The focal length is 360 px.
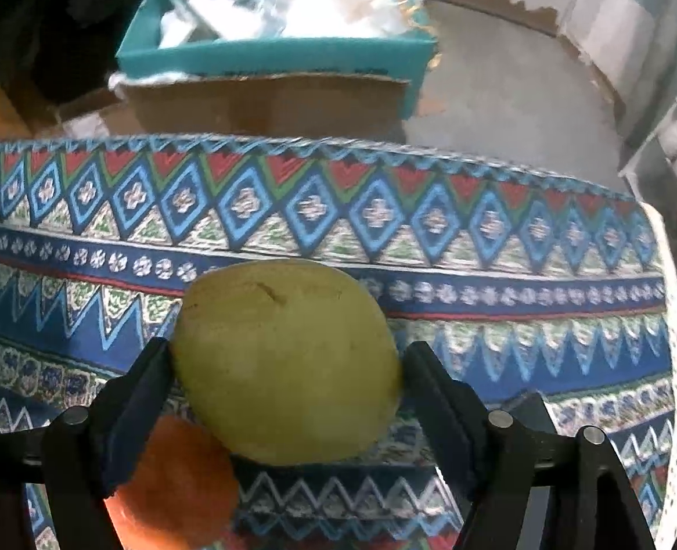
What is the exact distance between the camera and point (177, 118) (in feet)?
1.209

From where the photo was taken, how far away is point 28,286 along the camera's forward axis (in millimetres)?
161

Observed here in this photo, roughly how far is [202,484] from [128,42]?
0.417 meters

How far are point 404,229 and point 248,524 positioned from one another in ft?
0.584

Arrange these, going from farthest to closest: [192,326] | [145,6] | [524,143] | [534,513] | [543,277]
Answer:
[524,143] > [145,6] > [543,277] > [534,513] > [192,326]

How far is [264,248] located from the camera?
18.8 cm

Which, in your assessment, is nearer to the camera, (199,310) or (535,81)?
(199,310)

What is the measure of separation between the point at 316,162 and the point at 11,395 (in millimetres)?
233

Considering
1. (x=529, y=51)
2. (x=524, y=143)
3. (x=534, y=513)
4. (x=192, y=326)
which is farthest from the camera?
(x=529, y=51)

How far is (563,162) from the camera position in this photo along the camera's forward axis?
0.805 meters

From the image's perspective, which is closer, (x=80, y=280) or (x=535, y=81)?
(x=80, y=280)

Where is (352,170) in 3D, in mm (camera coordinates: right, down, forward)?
(9, -59, 198)

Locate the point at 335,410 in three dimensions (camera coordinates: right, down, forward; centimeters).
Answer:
(0.0, 3.8, 9.6)

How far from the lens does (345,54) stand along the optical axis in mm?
320

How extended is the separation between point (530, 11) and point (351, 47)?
1.456 meters

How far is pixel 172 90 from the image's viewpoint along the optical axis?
0.326 metres

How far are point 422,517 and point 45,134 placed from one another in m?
1.010

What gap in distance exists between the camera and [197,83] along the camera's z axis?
32.3 centimetres

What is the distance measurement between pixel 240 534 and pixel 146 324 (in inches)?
4.85

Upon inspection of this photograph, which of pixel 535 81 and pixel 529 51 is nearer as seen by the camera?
pixel 535 81

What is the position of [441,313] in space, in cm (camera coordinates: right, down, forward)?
(5.7, 2.1, 19.3)

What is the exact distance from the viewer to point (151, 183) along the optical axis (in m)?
0.187

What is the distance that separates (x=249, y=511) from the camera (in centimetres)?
14.7
